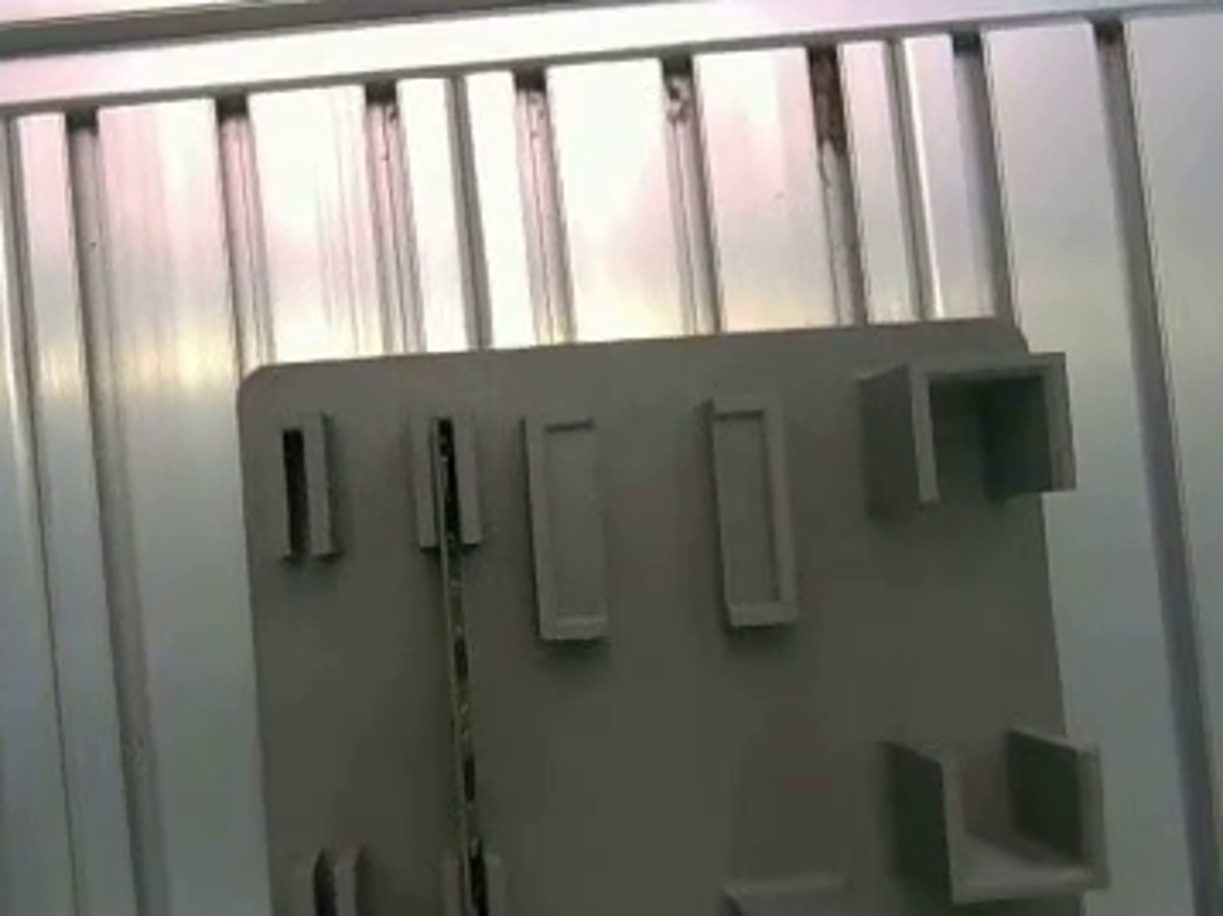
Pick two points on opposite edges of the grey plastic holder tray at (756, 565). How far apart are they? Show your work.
Real size ≈ 20.4 cm
Opposite edges: (267, 753), (1057, 695)
Size in pixels = √((1057 − 267)² + (753 − 695)²) = 792 px
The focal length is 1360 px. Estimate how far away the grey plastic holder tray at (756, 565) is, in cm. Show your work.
Depth = focal length × real size ÷ size in pixels = 1360 × 20.4 ÷ 792 = 35.0 cm
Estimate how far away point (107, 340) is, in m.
0.357
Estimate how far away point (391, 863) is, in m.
0.343
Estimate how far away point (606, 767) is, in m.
0.345
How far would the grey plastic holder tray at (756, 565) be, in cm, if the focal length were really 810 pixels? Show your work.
Depth = focal length × real size ÷ size in pixels = 810 × 20.4 ÷ 792 = 20.9 cm
